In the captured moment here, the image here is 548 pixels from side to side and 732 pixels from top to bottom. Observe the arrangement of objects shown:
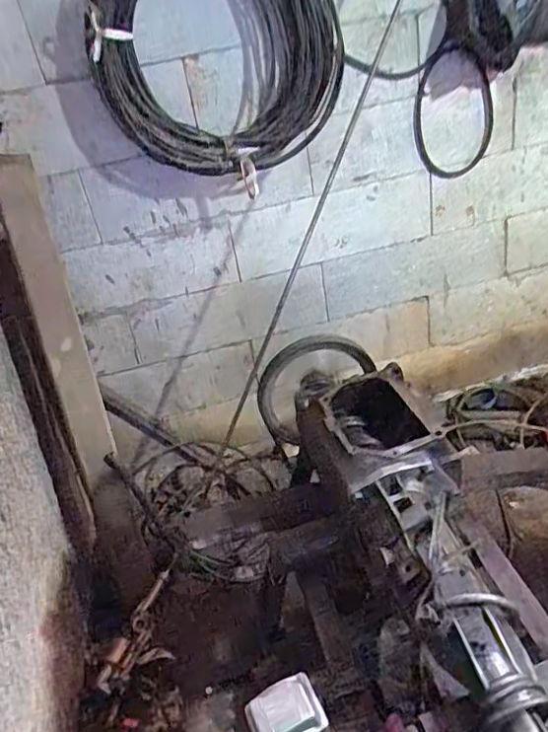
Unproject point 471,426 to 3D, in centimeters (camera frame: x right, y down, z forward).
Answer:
(65.0, 20.0, 190.0)

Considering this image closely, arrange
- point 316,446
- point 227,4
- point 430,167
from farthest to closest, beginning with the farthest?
point 430,167 > point 227,4 > point 316,446

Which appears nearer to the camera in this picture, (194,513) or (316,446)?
(316,446)

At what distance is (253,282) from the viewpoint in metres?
1.664

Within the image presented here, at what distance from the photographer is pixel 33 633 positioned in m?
1.264

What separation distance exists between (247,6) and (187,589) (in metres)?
1.420

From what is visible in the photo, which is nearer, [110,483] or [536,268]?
[110,483]

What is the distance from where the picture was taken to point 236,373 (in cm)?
181.3

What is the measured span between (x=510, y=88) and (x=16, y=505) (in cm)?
161.2

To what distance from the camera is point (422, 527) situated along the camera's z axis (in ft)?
2.383

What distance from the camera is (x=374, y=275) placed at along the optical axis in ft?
5.661

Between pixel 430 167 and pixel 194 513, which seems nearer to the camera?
pixel 430 167

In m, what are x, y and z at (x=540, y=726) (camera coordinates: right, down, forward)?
(0.258, 0.348, 0.558)

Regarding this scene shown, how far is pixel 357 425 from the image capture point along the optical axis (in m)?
0.925

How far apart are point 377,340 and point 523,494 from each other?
63.0 centimetres

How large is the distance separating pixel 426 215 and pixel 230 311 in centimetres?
62.8

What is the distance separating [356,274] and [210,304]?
441 mm

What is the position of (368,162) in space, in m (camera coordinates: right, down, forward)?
(0.249, -0.538, 1.526)

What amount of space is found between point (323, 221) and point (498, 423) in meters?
0.895

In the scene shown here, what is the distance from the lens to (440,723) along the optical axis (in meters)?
0.625

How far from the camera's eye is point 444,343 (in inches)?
74.77

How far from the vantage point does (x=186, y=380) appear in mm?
1804

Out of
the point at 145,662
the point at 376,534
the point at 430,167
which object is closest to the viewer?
the point at 376,534
